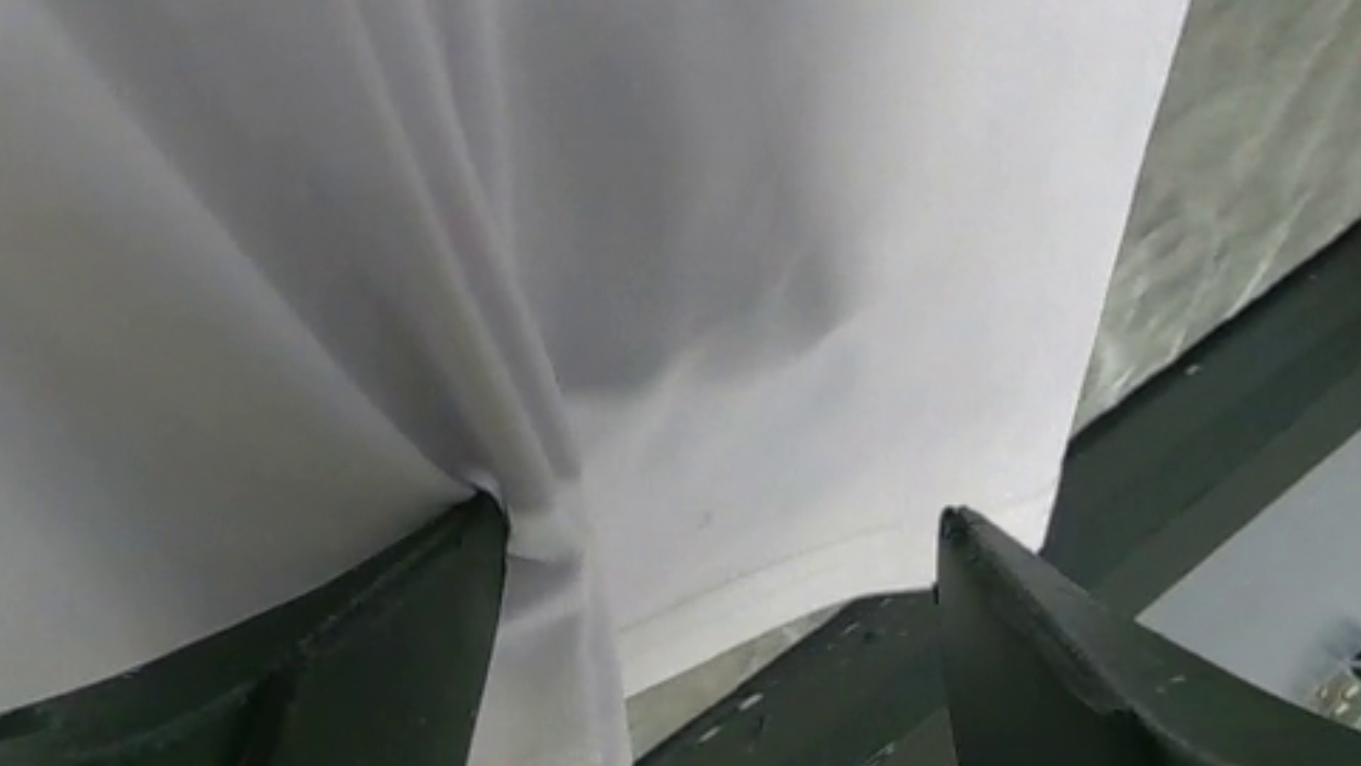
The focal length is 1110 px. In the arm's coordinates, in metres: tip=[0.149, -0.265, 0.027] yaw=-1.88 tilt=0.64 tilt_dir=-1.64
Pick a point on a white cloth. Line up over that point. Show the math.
White cloth: pixel (605, 117)
Where the gripper would land: (637, 444)
Offset right in the picture ≈ 0.000 m
Offset up in the picture ≈ 0.052 m
Picture right, in the arm's axes = (cos(yaw), sin(yaw)) = (cos(-1.88), sin(-1.88)) = (-0.304, -0.953)
Picture up, in the arm's axes = (-sin(yaw), cos(yaw)) = (0.953, -0.304)
Move = offset right × picture right + offset up × picture up = 0.000 × (-0.304, -0.953) + 0.052 × (0.953, -0.304) = (0.050, -0.016) m
Target = tip + move = (0.149, -0.265) + (0.050, -0.016) = (0.199, -0.281) m
Length of the move = √(0.050² + (-0.016)²) = 0.052 m
Lined up to begin with (within 0.02 m)? 0.052 ≥ 0.02, so no
